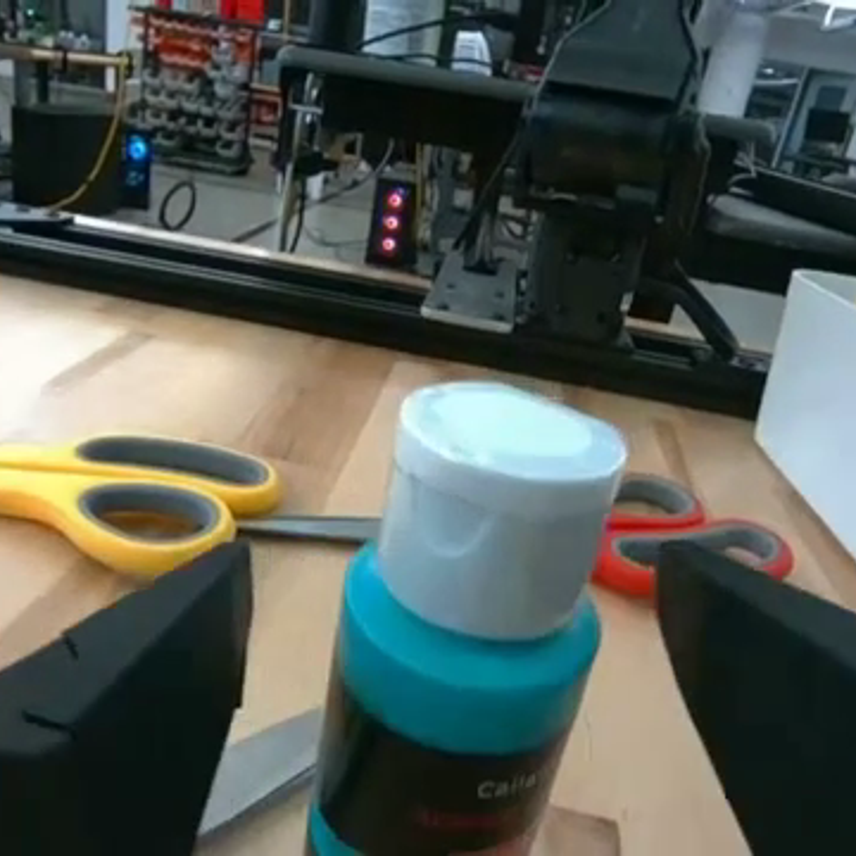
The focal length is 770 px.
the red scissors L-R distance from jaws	right by 7.2 cm
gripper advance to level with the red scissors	13.4 cm
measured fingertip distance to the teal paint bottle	2.2 cm
